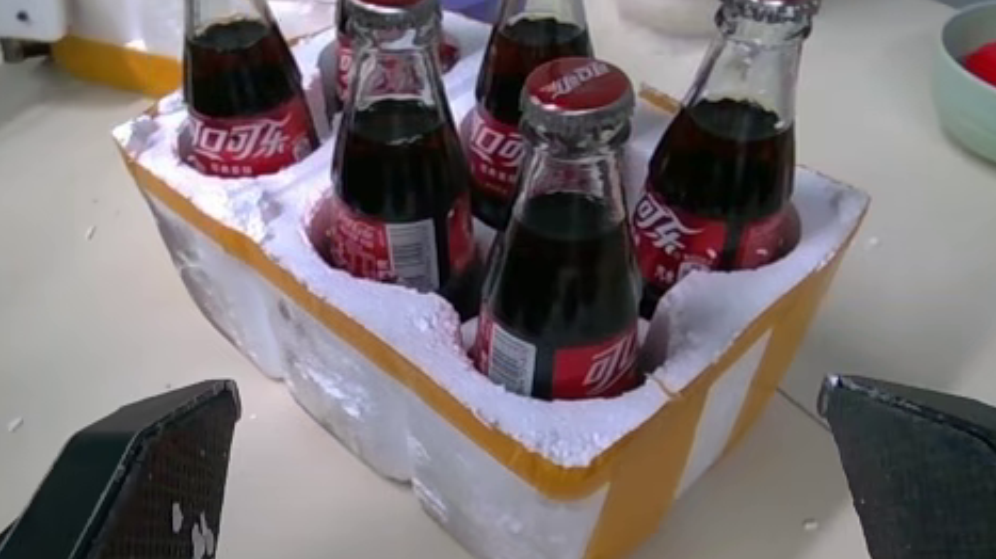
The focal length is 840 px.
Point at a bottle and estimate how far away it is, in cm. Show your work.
Location: (711, 212)
Endpoints: (663, 136), (795, 148)
Apparent span = √((795 - 663)² + (148 - 136)²) = 133 px
True span ≈ 4.0 cm
Depth = focal length × true span / apparent span = 840 × 4.0 / 133 = 25.3 cm
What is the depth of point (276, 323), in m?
0.32
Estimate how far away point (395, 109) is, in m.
0.26
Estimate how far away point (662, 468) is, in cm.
27.5
